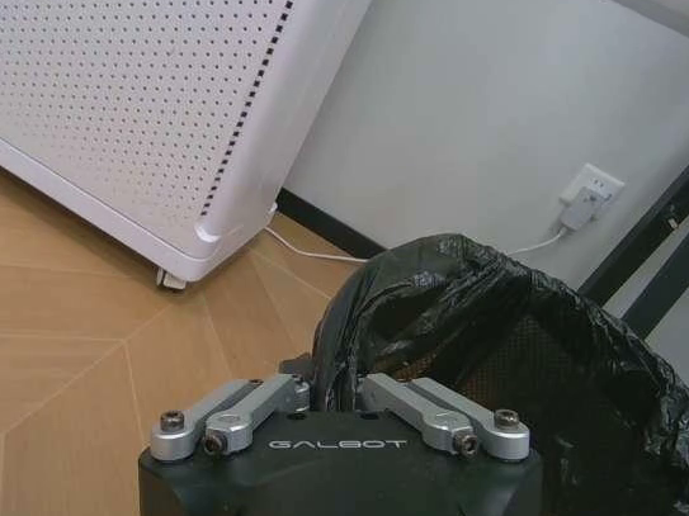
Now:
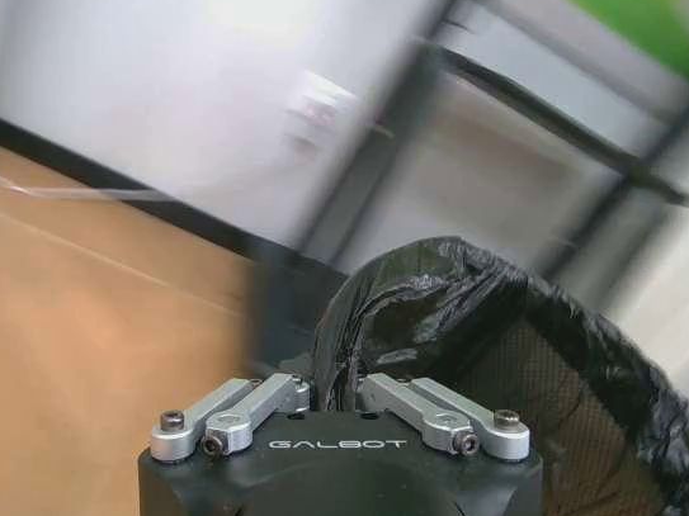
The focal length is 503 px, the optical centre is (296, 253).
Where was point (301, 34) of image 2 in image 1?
[578, 127]
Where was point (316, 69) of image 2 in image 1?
[590, 159]
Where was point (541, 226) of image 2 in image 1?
out of view
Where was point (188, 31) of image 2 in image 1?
[463, 122]
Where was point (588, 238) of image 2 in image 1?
out of view
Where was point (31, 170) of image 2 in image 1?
[304, 235]
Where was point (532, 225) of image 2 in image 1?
out of view
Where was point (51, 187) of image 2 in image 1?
[319, 250]
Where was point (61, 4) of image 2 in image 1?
[355, 100]
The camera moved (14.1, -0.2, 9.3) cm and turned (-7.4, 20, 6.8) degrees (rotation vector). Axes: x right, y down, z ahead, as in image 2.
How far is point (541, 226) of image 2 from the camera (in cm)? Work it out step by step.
In image 1: out of view, so can't triangulate
Depth ≈ 115.4 cm
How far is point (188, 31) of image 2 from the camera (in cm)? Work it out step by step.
In image 1: (463, 122)
Lens distortion: small
With the camera's turn undone = (463, 122) rotated by (7.4, -20, -6.8) degrees = (265, 49)
Shift in x = 265 - 188 = 77 px
Pixels from centre = 265 - 296 = -31 px
Depth = (focal length × move right - pixels from centre × move ahead) / shift = (503 × 14.1 - (-31) × 9.3) / 77 = (7092.3 - (-288.3)) / 77 = 7380.6 / 77 = 95.9 cm
